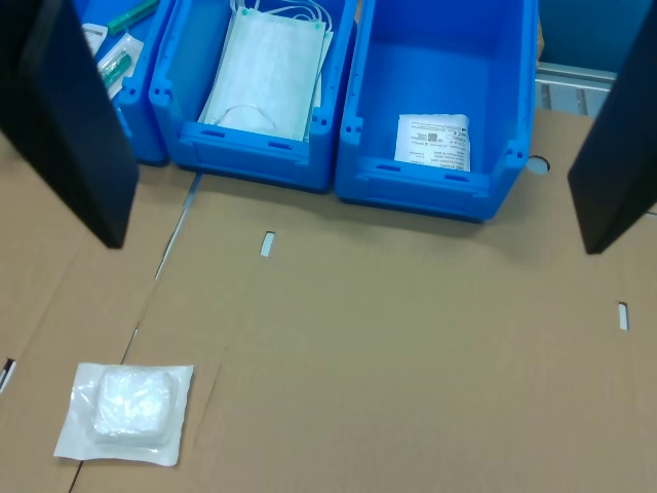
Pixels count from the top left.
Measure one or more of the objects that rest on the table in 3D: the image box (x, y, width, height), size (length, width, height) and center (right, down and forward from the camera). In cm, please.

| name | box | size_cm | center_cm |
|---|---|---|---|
| white gauze package | [54, 364, 139, 102] | [8.4, 6.9, 2.8] | [-14.6, 11.6, 46.0] |

